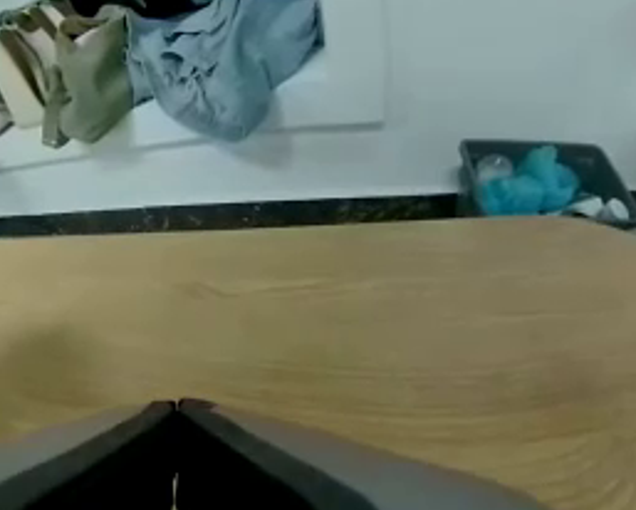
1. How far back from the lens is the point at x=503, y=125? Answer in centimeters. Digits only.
70.9
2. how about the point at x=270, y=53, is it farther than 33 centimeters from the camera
Yes
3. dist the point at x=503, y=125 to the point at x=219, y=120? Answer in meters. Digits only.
0.534
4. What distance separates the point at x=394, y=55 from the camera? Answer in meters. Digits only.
0.606
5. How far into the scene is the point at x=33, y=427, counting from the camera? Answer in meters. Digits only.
0.197
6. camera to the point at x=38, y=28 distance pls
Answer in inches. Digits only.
23.3
